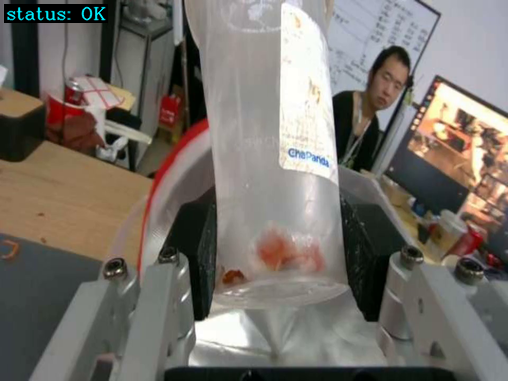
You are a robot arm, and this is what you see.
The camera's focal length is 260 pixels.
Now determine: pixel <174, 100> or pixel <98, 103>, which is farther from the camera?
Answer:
pixel <174, 100>
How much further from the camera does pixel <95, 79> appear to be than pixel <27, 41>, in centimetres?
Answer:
45.7
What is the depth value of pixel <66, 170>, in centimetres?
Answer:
56.9
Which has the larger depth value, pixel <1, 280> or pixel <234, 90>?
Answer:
pixel <1, 280>
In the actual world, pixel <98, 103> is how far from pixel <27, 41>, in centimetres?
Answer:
36.5
